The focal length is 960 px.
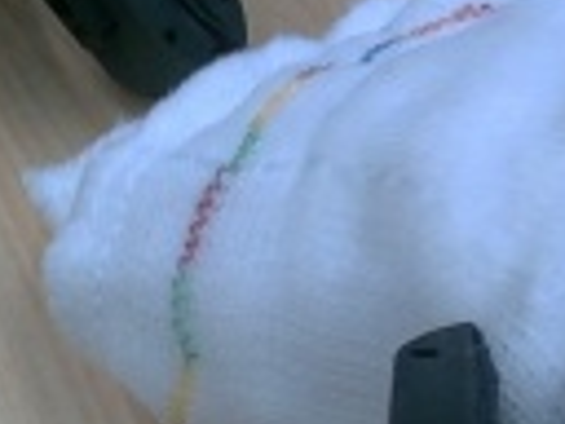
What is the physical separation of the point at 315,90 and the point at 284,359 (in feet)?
0.145

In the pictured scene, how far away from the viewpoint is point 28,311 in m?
0.189

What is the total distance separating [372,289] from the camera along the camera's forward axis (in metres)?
0.110

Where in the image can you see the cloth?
(403, 183)

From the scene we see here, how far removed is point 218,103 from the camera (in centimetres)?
15.1

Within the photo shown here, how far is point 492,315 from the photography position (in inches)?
3.87

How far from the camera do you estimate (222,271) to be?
0.398ft

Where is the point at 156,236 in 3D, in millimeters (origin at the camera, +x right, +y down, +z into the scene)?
(-16, 3, 129)

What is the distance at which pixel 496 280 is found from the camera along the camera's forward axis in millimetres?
99

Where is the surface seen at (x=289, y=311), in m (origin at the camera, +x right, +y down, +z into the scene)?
(0.001, 0.012, 0.116)

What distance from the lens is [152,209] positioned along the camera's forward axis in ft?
0.431

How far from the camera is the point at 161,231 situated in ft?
0.422
